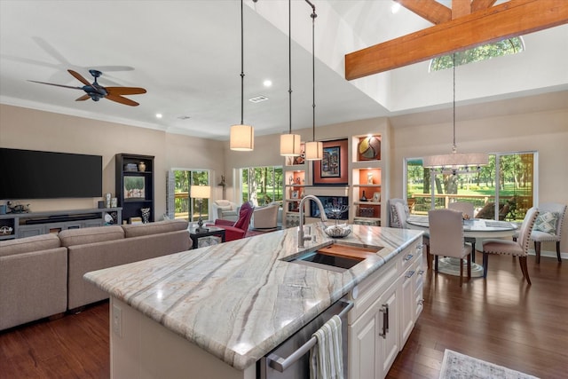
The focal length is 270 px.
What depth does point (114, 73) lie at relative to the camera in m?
3.91

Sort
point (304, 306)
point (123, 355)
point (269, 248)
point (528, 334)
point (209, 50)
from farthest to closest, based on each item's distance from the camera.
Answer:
point (209, 50), point (528, 334), point (269, 248), point (123, 355), point (304, 306)

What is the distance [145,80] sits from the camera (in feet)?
13.6

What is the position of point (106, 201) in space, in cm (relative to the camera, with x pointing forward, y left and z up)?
(616, 402, -28)

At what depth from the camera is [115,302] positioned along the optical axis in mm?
1333

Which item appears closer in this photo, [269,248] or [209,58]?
[269,248]

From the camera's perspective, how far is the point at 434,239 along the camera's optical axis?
3873 millimetres

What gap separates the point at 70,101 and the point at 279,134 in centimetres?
497

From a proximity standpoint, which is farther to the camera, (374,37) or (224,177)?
(224,177)

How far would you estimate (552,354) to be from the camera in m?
2.18

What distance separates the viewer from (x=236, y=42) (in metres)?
3.00

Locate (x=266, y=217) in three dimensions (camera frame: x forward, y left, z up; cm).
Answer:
(755, 48, -79)

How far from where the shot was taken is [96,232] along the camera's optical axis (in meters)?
3.03

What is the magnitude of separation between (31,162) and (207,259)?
560 cm

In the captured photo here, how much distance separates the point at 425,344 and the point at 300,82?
357 cm

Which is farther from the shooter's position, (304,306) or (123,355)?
(123,355)

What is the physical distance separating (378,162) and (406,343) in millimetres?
4608

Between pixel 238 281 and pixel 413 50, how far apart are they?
3.80 meters

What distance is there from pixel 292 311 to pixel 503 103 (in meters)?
6.14

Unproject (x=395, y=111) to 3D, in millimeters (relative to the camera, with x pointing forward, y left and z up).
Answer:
(5801, -2370, 1662)

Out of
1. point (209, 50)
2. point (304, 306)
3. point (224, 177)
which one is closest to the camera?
point (304, 306)

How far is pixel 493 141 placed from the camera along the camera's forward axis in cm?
549

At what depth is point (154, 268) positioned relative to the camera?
157 centimetres
